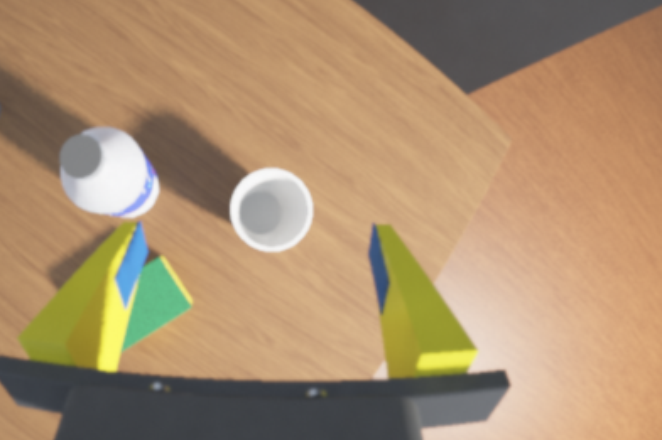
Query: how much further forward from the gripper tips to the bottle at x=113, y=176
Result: 14.8 centimetres.
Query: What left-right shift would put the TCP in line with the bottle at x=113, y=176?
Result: Left: 11.5 centimetres.
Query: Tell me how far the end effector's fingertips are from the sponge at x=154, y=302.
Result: 33.1 centimetres.
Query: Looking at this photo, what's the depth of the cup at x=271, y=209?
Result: 50.6 centimetres.
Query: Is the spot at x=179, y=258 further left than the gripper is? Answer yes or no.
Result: Yes.
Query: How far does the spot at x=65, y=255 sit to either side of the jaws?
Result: Left: 23.9 centimetres.
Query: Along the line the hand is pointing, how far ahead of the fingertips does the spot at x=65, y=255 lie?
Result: 23.1 centimetres.
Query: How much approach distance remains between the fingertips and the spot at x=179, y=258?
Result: 25.1 centimetres.
